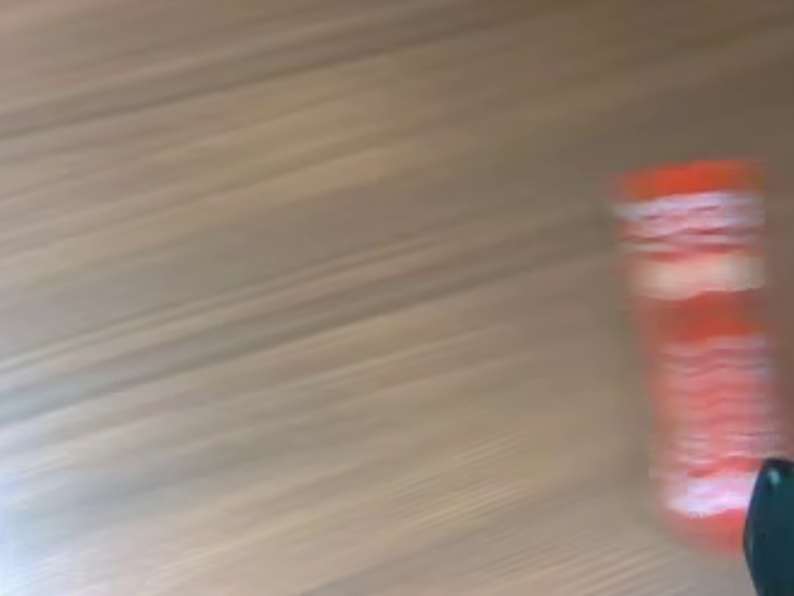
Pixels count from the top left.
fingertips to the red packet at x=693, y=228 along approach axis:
0.223 m.
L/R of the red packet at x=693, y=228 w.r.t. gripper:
Right.
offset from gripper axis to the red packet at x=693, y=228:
0.133 m right and 0.073 m down.
